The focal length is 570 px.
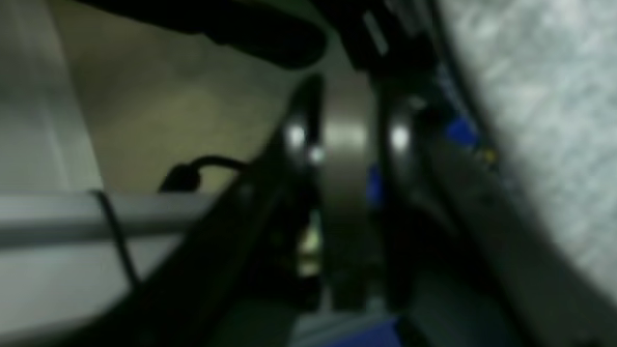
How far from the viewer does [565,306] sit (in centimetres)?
6.1

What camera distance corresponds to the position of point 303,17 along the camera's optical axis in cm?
108.6

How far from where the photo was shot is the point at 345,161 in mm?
95

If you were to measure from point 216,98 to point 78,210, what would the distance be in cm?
111.3

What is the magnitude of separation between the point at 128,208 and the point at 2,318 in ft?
0.160

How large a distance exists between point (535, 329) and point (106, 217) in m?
0.140

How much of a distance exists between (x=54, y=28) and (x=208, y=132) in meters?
0.696

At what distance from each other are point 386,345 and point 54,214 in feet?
0.706

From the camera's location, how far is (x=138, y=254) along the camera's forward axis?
0.172 m

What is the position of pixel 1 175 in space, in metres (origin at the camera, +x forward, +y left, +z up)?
(1.384, 0.696, -0.002)

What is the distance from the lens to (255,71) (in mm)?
1192

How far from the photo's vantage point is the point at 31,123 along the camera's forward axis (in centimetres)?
149.3

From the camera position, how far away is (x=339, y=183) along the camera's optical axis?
0.314ft

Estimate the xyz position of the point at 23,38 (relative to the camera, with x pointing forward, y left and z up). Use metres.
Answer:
(1.618, 0.766, 0.369)

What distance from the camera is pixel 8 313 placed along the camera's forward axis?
14.0 centimetres

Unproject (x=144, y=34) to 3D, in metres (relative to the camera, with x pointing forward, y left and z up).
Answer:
(1.404, 0.387, 0.336)

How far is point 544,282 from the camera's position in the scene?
6.4 centimetres
